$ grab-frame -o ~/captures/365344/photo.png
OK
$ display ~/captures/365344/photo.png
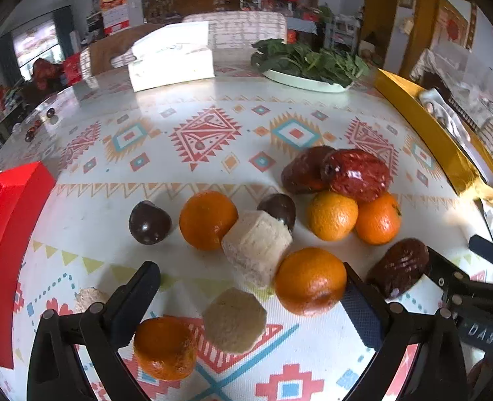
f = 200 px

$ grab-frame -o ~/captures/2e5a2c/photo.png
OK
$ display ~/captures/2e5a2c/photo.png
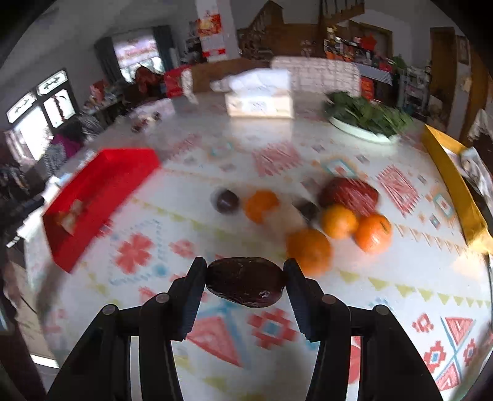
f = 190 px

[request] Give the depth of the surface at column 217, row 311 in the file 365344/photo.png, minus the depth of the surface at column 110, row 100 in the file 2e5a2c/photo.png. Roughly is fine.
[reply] -245 centimetres.
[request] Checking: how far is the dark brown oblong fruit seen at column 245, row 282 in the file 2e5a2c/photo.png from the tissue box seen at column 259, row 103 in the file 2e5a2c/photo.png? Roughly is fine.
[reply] 36 centimetres.
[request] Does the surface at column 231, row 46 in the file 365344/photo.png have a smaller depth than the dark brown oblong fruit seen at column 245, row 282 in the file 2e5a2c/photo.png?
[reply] No.
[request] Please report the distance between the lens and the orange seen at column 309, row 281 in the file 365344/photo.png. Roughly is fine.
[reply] 8 centimetres.
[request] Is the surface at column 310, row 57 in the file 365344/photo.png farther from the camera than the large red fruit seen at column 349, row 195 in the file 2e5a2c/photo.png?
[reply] Yes.
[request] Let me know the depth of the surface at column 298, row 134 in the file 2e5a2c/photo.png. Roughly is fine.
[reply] 30 centimetres.
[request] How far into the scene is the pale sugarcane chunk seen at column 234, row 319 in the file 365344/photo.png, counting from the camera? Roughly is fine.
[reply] 7 centimetres.
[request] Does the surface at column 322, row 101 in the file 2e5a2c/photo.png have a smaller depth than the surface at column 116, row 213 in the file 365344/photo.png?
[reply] No.
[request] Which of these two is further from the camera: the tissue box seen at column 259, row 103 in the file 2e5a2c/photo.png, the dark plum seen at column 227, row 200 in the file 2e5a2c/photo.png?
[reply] The tissue box.
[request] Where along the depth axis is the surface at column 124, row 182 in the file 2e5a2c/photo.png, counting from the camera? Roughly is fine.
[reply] 24 centimetres.
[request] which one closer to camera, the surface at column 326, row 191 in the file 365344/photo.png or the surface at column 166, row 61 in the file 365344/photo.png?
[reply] The surface at column 326, row 191 in the file 365344/photo.png.
